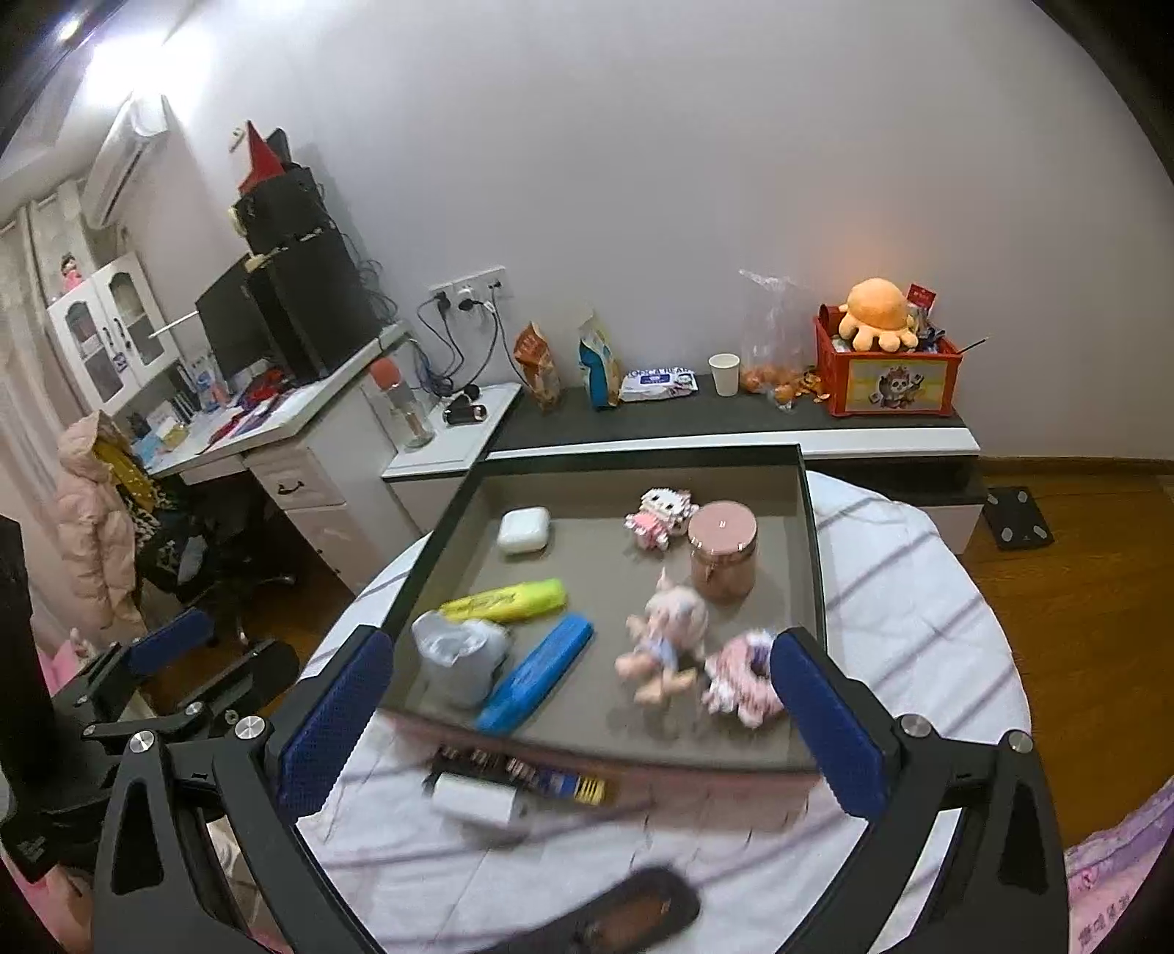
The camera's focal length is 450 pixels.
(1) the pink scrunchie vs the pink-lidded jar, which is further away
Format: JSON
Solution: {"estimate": "pink-lidded jar"}
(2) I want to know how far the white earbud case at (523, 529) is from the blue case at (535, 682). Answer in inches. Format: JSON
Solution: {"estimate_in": 5.4}
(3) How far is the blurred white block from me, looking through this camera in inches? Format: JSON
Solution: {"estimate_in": 8.0}
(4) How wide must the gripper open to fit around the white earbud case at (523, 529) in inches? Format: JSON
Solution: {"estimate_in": 1.9}
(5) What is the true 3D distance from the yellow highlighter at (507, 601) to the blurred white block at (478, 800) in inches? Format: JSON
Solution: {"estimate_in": 5.9}
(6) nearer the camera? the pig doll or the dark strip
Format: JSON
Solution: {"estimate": "dark strip"}
